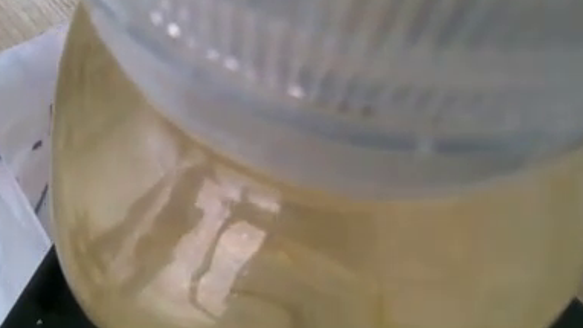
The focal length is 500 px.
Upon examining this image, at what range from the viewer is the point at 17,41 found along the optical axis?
25.6 cm

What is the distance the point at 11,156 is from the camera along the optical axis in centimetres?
20.5

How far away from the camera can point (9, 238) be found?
0.505 ft

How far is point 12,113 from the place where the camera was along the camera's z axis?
19.4cm
